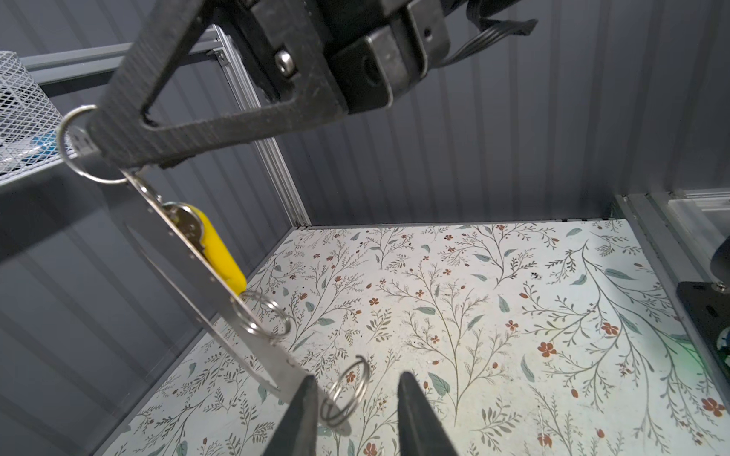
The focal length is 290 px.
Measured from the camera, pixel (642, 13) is 15.8 in away.
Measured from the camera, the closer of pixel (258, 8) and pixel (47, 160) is pixel (258, 8).
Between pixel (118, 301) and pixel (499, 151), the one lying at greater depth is pixel (499, 151).
